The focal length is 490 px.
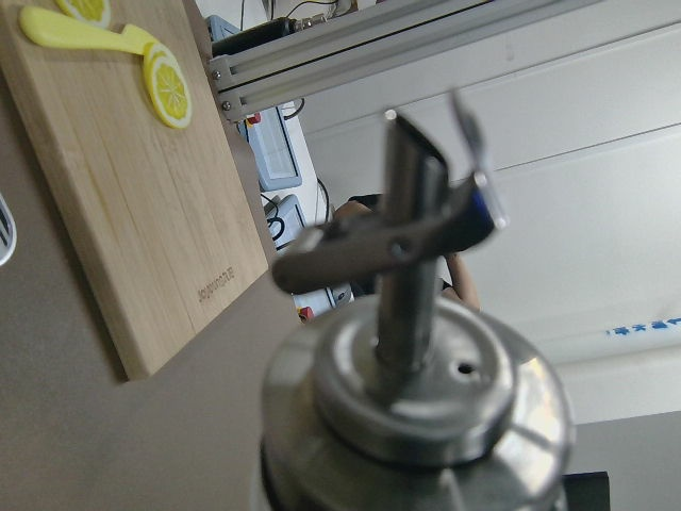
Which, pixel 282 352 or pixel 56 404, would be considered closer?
pixel 282 352

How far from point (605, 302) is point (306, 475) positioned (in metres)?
2.653

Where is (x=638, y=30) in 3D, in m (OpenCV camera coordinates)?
(1.272, -0.957, 2.096)

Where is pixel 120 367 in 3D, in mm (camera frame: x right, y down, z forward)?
(-142, 73, 317)

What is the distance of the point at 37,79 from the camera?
281 millimetres

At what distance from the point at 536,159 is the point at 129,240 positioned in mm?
2284

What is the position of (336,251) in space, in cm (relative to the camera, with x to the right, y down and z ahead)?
(-0.1, -0.1, 14.4)

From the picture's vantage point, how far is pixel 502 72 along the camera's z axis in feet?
7.371

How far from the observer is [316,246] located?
15.4 cm

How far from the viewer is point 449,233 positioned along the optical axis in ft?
0.434

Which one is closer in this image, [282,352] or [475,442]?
[475,442]

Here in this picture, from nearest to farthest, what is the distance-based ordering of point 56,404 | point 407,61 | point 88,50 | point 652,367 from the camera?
point 56,404
point 88,50
point 407,61
point 652,367

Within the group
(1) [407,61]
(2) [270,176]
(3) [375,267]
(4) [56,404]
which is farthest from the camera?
(2) [270,176]

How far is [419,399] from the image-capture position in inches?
5.91

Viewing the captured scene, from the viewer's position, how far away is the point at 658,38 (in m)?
2.090

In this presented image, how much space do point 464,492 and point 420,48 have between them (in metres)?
0.456

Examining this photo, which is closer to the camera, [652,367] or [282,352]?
[282,352]

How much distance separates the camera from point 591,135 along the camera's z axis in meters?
2.239

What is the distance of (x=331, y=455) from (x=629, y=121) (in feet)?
8.205

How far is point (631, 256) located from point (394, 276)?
102.31 inches

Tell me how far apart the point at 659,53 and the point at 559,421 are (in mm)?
2508

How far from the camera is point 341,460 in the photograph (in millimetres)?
149

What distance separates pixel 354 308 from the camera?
0.188 metres
